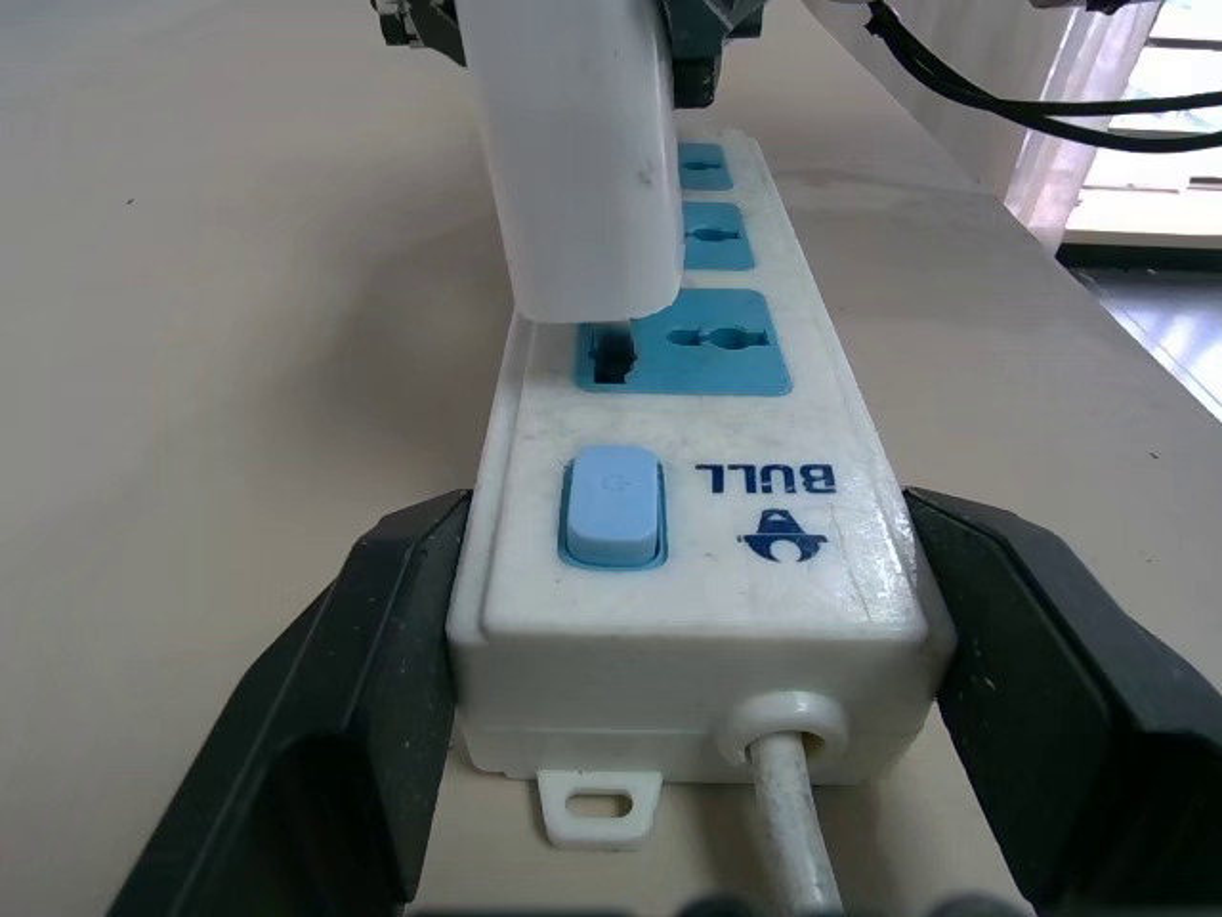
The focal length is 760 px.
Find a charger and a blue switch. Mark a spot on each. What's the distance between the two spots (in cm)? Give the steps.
Charger: pixel (573, 155), depth ≈ 8.5 cm
Blue switch: pixel (613, 505), depth ≈ 9.0 cm
Gap in the image plane ≈ 4.0 cm
Depth gap = 9.0 - 8.5 = 0.5 cm
Distance = √(gap in the image plane² + depth gap²) = √(4.0² + 0.5²) = 4.0 cm
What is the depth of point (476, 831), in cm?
9.2
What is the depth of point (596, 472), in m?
0.094
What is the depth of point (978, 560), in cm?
7.9
